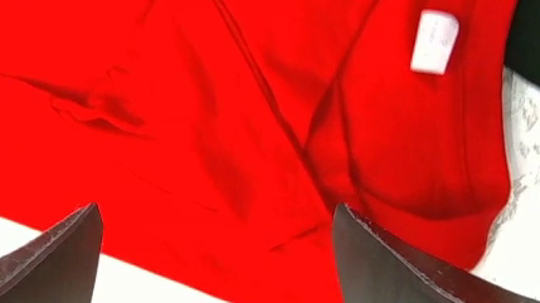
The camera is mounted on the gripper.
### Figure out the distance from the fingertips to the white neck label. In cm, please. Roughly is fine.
14 centimeters

